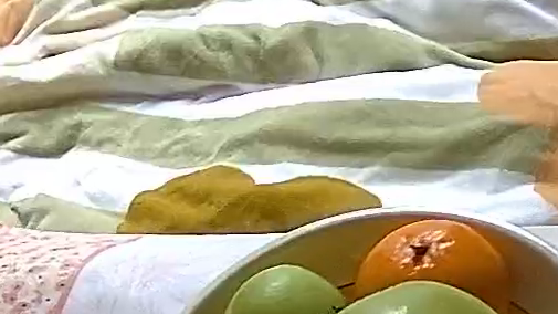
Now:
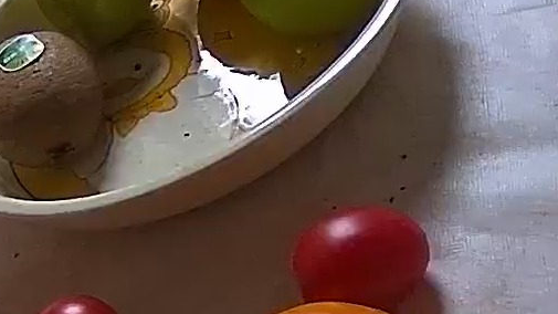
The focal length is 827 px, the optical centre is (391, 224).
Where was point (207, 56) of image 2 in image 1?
out of view
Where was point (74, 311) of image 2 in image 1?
out of view
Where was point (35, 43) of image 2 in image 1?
out of view
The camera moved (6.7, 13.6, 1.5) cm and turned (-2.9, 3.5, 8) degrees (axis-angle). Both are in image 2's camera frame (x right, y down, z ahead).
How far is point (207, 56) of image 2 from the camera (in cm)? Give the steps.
Match in image 1: out of view, so can't triangulate
Depth by eye: about 30.9 cm
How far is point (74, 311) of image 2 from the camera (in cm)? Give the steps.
Match in image 1: out of view, so can't triangulate
Depth by eye: about 22.0 cm
